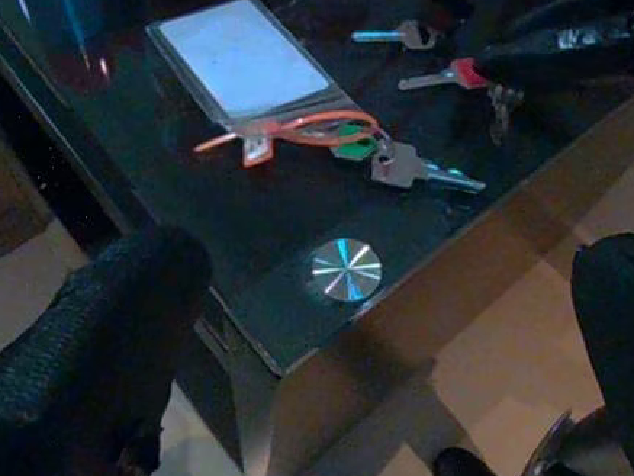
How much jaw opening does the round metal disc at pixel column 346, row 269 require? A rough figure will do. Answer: 3 cm
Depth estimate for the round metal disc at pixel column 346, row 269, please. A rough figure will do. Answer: 26 cm
